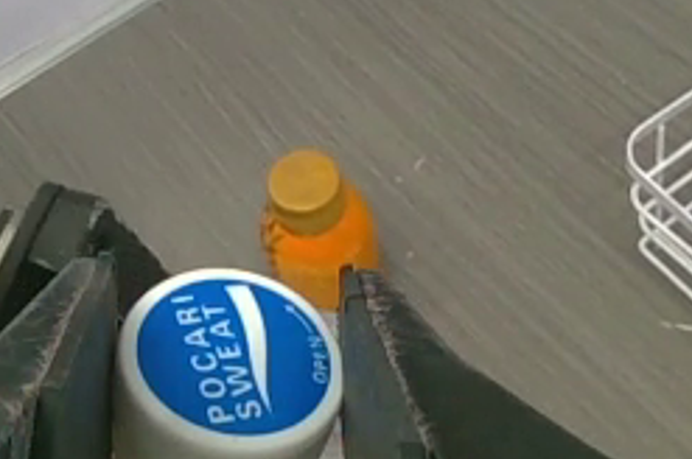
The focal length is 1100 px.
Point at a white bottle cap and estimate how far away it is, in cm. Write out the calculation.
Position in the image: (228, 401)
Edge pixels: (116, 397), (340, 397)
Size in the image = 340 - 116 = 224 px
Real size ~ 2.6 cm
Distance = focal length * real size / size in the image = 1100 * 2.6 / 224 = 12.8 cm
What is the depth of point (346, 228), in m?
0.58
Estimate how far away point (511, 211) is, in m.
0.67
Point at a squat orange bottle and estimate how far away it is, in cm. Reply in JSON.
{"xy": [320, 233], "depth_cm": 57.7}
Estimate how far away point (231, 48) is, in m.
0.78
